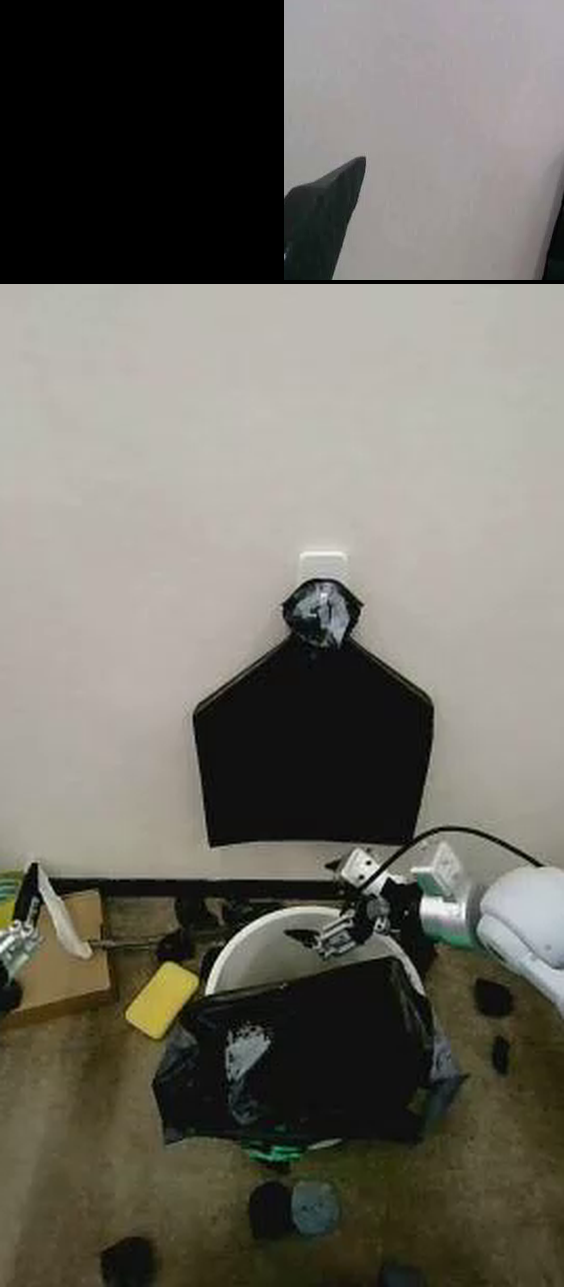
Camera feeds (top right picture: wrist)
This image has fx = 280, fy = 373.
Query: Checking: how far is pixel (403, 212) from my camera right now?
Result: roughly 43.9 cm
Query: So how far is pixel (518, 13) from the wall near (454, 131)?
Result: roughly 14.6 cm
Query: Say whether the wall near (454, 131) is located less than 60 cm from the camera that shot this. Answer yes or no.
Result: yes
